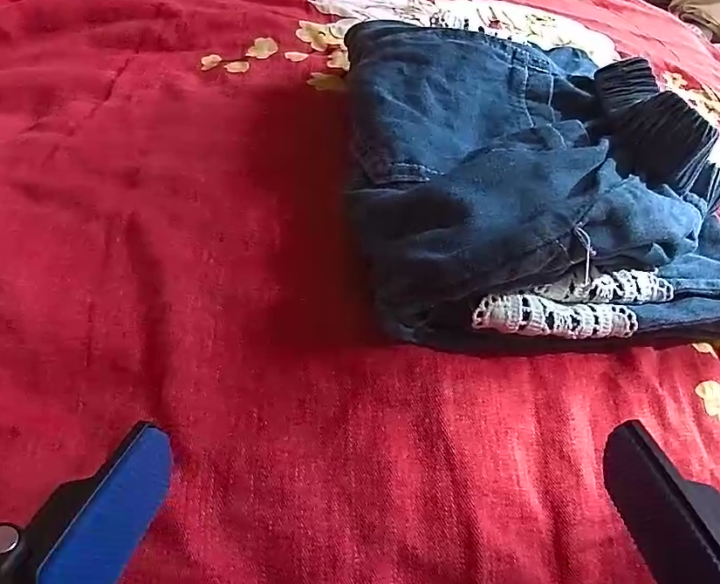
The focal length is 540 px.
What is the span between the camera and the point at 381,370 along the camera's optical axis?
17.2cm

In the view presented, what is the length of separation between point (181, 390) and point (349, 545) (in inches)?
2.67

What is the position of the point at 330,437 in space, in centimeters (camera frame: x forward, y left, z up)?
(15.6, 0.9, -4.3)

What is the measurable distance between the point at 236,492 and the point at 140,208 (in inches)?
4.86

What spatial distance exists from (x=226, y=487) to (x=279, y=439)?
2.2 cm

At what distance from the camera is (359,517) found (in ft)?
0.469

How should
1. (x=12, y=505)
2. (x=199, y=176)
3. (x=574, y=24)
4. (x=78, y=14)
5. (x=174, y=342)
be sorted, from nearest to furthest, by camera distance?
1. (x=12, y=505)
2. (x=174, y=342)
3. (x=199, y=176)
4. (x=78, y=14)
5. (x=574, y=24)

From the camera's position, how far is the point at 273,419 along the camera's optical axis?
0.157 m

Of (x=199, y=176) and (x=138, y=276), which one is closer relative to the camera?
(x=138, y=276)

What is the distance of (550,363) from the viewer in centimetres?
18.4

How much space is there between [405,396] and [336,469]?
0.033 metres

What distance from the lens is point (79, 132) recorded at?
24.0cm

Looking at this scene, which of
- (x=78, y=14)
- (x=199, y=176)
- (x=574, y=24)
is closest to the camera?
(x=199, y=176)

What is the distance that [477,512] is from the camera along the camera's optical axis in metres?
0.147

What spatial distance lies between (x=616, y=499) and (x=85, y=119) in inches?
11.21

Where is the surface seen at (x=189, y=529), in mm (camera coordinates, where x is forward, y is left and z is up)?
(133, 47, -65)

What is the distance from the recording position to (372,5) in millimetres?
392

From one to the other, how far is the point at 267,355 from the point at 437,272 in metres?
0.060

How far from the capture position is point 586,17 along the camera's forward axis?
20.13 inches

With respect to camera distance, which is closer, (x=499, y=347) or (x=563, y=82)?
(x=499, y=347)

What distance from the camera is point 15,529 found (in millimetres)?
70

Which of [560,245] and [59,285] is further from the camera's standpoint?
[59,285]

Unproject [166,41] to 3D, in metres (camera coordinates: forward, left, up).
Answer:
(0.306, 0.127, 0.162)
